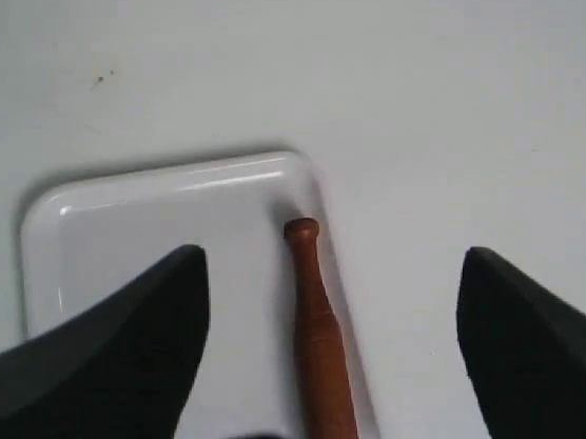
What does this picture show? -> A reddish-brown, bat-shaped stick lies in a white tray with rounded corners on a pale surface, with dark, blurry gripper fingers at the left and right.
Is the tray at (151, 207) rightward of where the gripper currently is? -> No
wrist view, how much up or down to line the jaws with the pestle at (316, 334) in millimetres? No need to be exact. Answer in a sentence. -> In the gripper's frame, the pestle at (316, 334) sits relative to its pointing line, up or down, at 136 millimeters down.
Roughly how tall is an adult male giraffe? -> An adult male giraffe is roughly 5 to 6 metres tall.
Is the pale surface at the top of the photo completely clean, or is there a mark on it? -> There is a small brownish mark on it, towards the upper left.
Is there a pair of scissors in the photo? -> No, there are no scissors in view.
